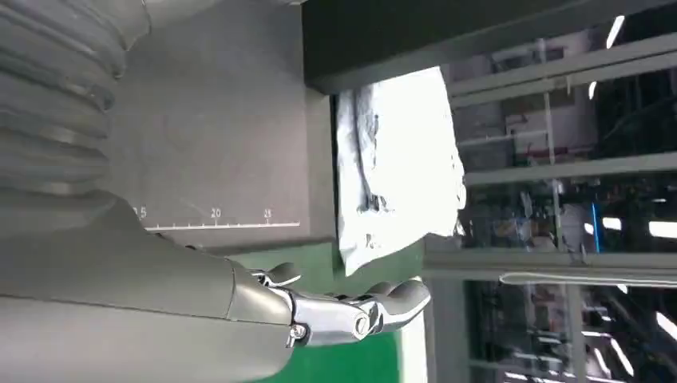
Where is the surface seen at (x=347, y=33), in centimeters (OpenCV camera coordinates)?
(0.7, -14.0, 30.2)

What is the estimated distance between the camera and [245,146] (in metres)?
0.255

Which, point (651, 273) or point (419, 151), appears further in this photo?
point (651, 273)

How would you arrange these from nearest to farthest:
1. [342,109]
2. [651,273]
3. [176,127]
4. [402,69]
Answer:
[176,127], [402,69], [342,109], [651,273]

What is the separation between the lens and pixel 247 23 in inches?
10.57

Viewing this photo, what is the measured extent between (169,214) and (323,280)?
22.4 centimetres

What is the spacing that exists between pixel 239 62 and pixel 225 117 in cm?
4.8

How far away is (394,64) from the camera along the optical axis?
0.289m

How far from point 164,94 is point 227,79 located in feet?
0.182

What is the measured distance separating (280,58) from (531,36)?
19.8 centimetres

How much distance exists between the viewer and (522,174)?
2.244 metres

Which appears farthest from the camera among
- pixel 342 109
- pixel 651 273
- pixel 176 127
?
pixel 651 273

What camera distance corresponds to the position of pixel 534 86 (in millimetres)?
2237

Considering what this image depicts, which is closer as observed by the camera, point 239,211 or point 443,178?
point 239,211

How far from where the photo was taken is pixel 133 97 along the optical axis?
0.185 meters

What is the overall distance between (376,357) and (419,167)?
0.350m

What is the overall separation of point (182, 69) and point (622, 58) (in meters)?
2.638

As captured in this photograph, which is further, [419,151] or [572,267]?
[572,267]

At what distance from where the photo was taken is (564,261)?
206.1 cm

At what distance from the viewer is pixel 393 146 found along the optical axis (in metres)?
0.416

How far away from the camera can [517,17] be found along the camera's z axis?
0.757ft

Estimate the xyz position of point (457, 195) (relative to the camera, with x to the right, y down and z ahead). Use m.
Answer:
(0.186, 0.002, 0.546)

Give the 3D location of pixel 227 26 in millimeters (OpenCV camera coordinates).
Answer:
(-82, -122, 250)
